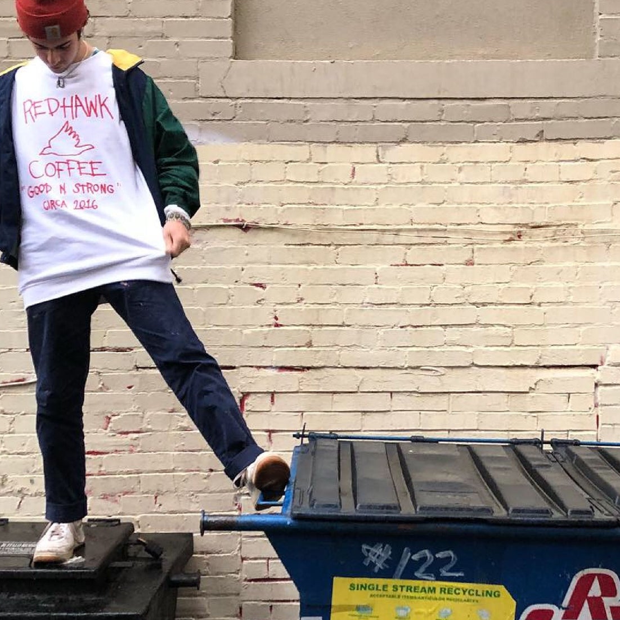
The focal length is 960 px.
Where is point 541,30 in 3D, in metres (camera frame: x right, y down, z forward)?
(1.01, -1.23, 4.22)

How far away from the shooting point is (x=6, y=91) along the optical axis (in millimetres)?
3112

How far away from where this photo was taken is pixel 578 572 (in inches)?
98.9

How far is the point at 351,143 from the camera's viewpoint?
4.10m

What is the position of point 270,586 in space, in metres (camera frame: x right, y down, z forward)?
(-0.17, 1.17, 4.09)

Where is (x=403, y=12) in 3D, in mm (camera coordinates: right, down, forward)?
(408, -1299, 4184)

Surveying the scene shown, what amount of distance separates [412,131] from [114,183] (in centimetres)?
153

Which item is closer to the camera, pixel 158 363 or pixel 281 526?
pixel 281 526

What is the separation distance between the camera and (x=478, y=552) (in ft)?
8.23

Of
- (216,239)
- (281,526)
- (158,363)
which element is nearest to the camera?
(281,526)

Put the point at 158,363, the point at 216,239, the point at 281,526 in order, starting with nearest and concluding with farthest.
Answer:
the point at 281,526, the point at 158,363, the point at 216,239

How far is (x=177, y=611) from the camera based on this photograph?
4.08 metres

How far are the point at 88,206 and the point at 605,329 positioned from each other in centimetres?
228

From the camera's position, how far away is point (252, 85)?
407 centimetres

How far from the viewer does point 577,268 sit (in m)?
4.13

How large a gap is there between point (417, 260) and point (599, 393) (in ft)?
3.15

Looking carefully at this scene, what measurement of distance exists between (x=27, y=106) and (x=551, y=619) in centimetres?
219

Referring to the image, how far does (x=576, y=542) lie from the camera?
8.17 ft

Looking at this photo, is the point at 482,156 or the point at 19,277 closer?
the point at 19,277

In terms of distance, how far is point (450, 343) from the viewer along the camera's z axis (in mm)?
4117

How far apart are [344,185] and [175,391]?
4.83 ft

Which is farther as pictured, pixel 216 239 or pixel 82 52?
pixel 216 239

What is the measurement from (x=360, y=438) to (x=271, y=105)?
1.52 m
